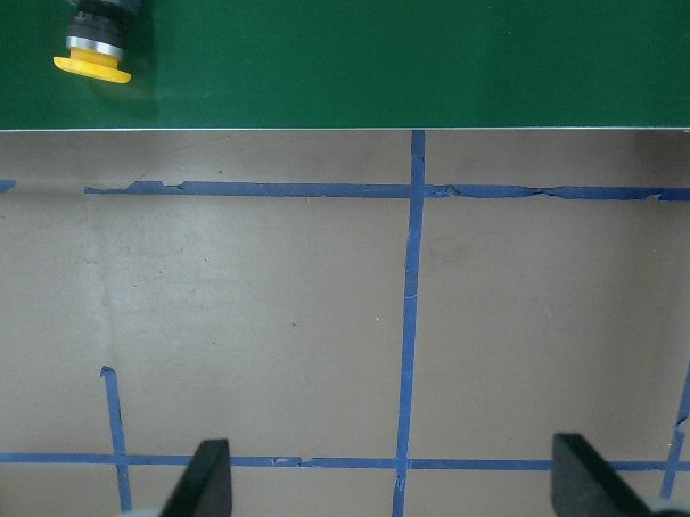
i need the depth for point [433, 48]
About 30.2 centimetres.

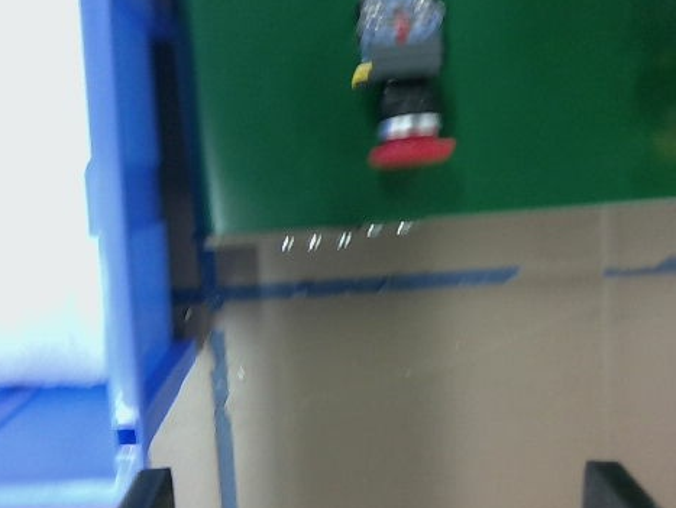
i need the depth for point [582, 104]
About 34.4 centimetres.

